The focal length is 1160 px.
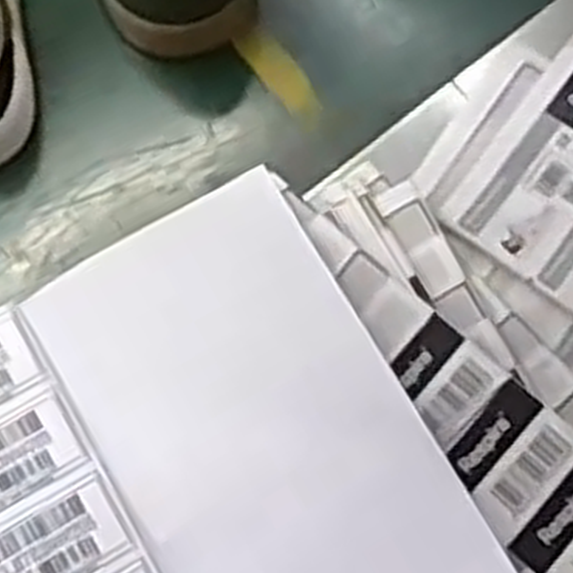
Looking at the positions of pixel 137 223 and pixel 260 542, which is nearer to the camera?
pixel 260 542

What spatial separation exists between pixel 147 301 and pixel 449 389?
135 millimetres

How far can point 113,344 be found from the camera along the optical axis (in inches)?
20.09

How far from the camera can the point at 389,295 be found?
1.640 ft

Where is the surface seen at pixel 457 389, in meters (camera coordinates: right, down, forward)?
(0.072, 0.044, 0.491)

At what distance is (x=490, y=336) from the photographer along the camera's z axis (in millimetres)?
496

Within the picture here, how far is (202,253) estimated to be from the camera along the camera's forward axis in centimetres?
51.5

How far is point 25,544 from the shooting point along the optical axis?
48.1 centimetres

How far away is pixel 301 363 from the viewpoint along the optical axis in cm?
49.9

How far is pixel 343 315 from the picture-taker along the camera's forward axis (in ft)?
1.630

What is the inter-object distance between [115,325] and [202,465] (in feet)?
0.231

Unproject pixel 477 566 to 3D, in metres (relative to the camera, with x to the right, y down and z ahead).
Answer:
(0.075, 0.109, 0.459)

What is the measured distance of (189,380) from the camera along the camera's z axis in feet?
1.661

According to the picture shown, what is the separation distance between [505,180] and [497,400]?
104mm

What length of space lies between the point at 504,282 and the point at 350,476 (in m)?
0.110

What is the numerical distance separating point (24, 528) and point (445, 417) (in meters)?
0.173

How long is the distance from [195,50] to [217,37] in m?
0.013

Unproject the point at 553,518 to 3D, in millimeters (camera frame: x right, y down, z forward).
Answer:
(109, 94, 473)

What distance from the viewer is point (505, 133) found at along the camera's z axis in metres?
0.533
